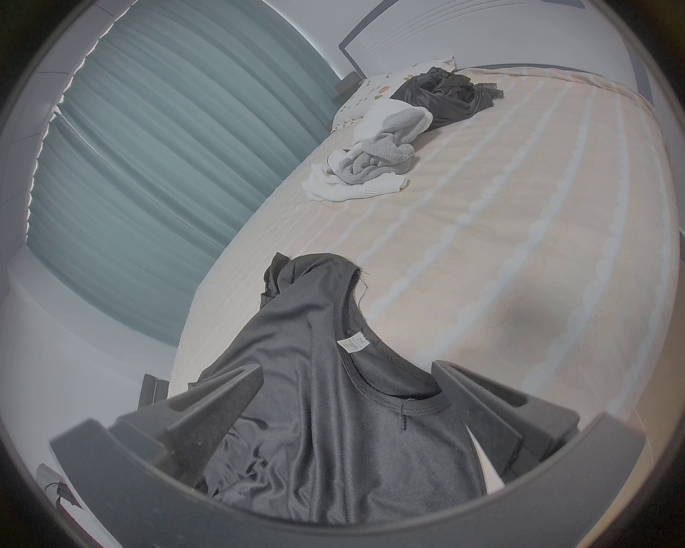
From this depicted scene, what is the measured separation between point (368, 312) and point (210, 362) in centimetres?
49.1

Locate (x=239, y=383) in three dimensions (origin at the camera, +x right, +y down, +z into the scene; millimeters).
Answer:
(-44, 47, 66)

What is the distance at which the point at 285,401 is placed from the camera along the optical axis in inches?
8.33

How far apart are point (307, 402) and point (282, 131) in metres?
1.627

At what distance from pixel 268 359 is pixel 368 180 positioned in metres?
0.364

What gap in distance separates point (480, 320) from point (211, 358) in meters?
0.607

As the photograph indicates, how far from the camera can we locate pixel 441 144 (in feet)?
0.952

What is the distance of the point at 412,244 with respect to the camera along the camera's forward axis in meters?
0.220

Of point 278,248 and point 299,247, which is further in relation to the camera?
point 278,248

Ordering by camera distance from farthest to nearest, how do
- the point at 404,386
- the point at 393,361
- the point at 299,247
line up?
the point at 299,247 > the point at 393,361 > the point at 404,386

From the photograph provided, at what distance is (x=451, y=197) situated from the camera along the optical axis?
0.708 feet

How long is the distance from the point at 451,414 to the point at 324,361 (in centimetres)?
13.1

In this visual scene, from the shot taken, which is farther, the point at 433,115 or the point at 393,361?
the point at 433,115

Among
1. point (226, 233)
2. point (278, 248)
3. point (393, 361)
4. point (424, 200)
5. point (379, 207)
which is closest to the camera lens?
point (393, 361)

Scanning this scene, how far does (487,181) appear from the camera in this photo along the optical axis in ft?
0.621

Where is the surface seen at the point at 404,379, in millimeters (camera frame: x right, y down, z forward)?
(55, 93, 145)

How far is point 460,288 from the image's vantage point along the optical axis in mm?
159

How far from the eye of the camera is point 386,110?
1.086ft

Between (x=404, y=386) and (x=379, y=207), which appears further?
(x=379, y=207)

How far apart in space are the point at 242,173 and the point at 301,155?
0.487 m

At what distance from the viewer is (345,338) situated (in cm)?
19.8

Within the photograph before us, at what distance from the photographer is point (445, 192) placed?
0.226 m

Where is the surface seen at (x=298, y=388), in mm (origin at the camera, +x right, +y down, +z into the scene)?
(-54, 141, 203)
